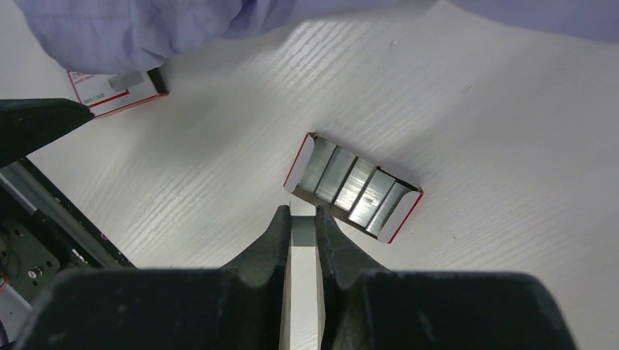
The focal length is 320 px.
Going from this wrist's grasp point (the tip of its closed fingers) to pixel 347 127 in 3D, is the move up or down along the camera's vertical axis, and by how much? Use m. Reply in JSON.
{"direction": "up", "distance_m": 0.044}

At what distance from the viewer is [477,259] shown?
0.19 metres

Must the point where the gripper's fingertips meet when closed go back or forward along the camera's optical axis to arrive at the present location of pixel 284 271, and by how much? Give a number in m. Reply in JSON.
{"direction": "back", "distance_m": 0.072}

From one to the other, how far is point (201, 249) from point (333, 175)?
0.13 meters

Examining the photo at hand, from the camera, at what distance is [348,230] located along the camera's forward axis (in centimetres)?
20.4

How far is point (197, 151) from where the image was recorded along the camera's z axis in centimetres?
21.5

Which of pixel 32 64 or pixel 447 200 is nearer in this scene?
pixel 447 200

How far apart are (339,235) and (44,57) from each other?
0.25 meters

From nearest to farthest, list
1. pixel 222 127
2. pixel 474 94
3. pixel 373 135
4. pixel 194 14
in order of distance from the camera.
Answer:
pixel 194 14 → pixel 474 94 → pixel 373 135 → pixel 222 127

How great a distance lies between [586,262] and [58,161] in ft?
1.22

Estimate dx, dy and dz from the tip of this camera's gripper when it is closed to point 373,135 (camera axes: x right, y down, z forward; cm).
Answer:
(3.9, -3.9, 2.9)

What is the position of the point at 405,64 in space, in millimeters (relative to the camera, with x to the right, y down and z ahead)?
(50, -58, 162)

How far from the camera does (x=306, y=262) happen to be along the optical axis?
0.22m

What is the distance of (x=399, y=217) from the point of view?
0.592 feet

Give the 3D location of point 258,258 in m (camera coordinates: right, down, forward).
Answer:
(-0.013, 0.022, 0.085)

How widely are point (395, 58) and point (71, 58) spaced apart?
0.15 m

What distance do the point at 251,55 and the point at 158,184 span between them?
0.12 meters

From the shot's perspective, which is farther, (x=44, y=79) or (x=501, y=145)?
(x=44, y=79)

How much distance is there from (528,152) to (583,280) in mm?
83

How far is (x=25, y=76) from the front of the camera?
23.6 cm

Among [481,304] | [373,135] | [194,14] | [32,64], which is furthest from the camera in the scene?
[32,64]

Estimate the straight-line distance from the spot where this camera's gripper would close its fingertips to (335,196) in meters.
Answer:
0.04

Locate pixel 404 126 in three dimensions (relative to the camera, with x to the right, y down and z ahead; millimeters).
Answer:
(53, -27, 173)

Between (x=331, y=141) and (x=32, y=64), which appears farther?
(x=32, y=64)

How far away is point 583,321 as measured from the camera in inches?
7.17

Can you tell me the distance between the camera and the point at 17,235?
0.29 metres

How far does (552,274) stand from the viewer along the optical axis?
17.8 centimetres
